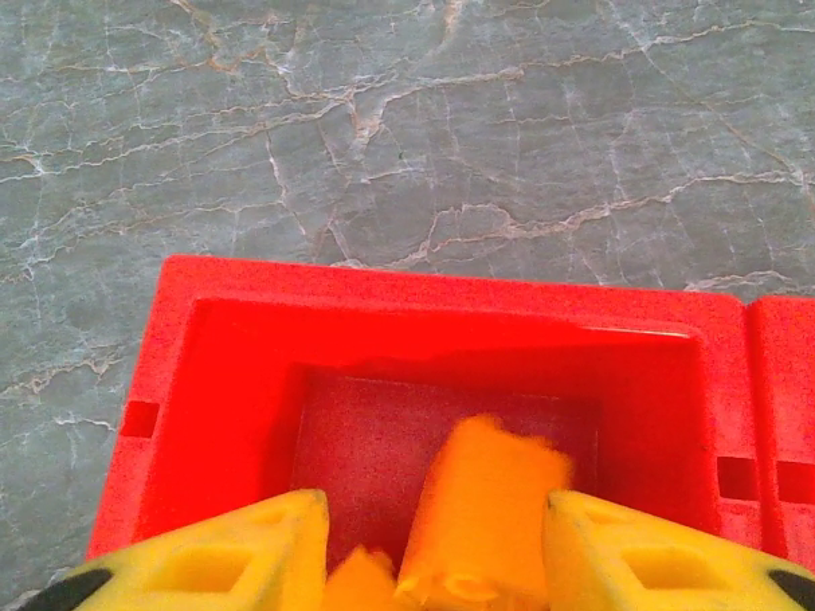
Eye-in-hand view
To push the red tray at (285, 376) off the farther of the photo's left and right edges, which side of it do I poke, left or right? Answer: left
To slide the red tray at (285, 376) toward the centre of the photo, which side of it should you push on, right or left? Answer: left
